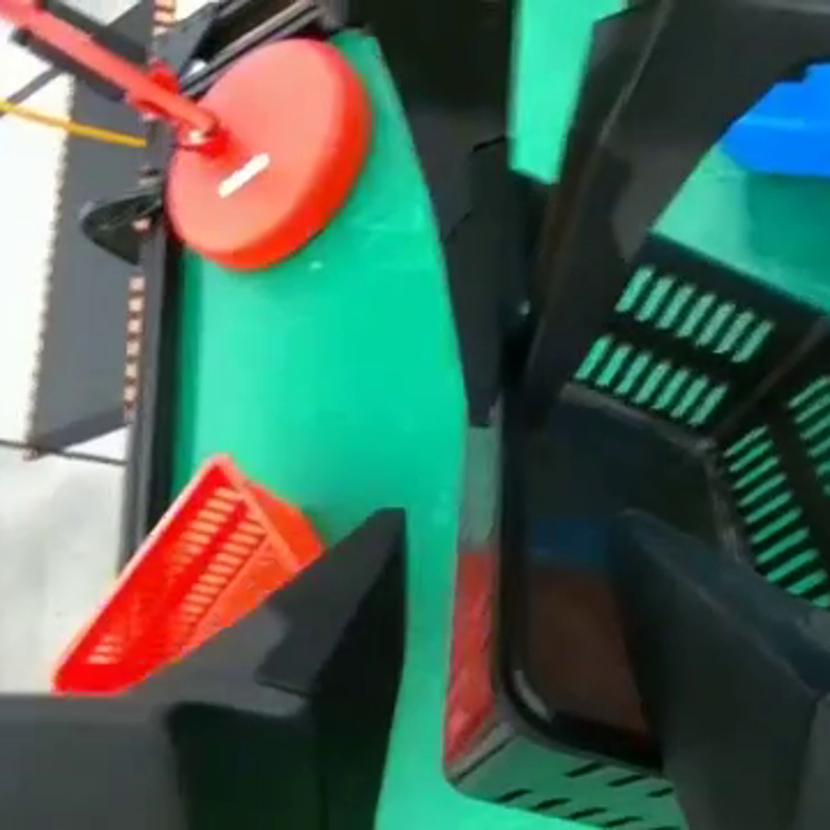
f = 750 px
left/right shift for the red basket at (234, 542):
Left: 0.12m.
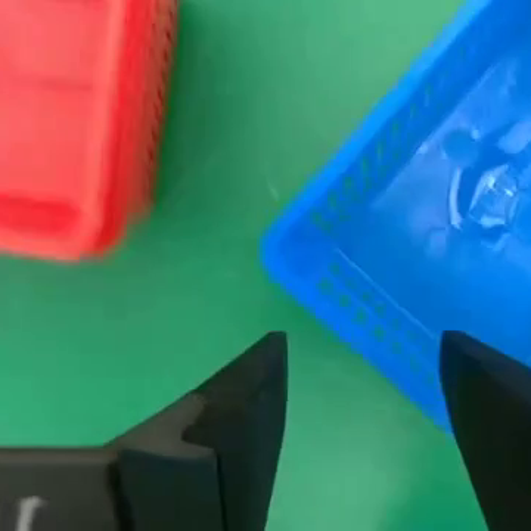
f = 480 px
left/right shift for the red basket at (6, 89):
Left: 0.13m.
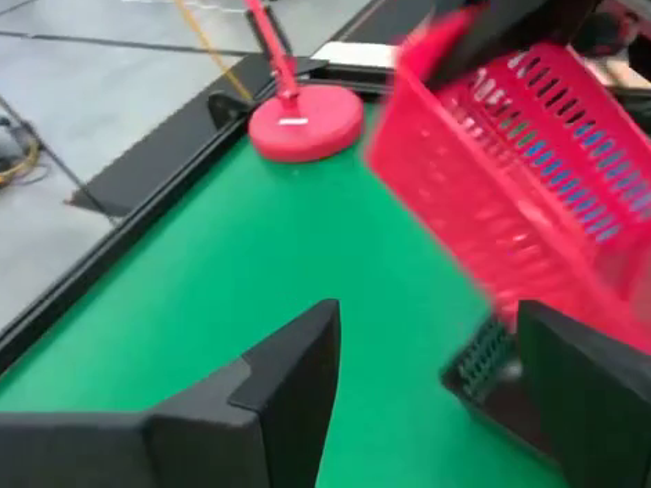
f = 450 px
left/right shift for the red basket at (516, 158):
Right: 0.05m.
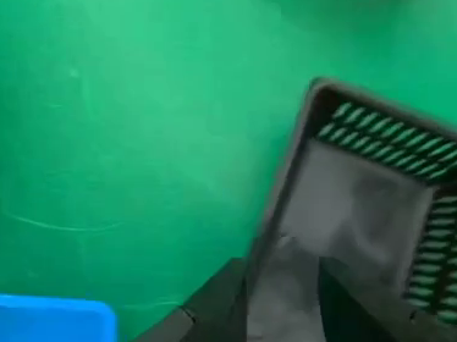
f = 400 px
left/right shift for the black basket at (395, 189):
Right: 0.08m.
